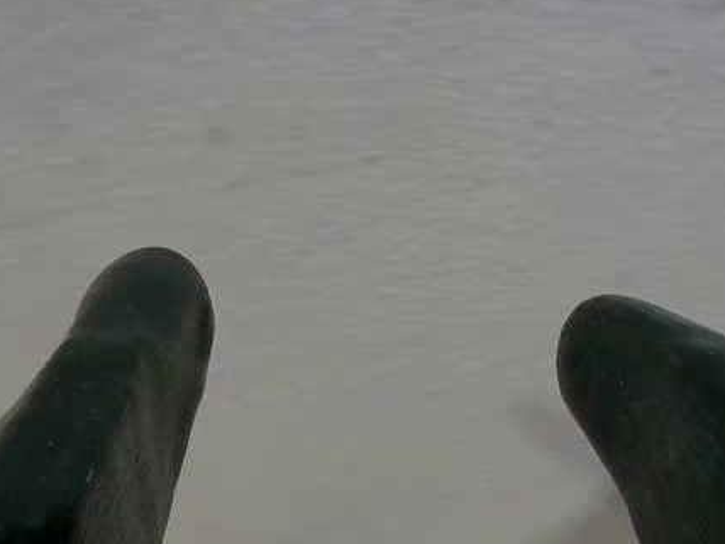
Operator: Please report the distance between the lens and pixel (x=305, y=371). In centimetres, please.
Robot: 18.7 cm.
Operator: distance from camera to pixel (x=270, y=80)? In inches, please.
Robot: 5.0 in.
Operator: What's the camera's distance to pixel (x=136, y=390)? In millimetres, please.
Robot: 69 mm.
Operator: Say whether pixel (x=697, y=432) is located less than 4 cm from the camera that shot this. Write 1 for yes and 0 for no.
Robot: 0
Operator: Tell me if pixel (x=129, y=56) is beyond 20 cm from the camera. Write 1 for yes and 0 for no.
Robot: 0
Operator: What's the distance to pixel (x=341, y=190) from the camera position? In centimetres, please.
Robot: 14.8 cm.
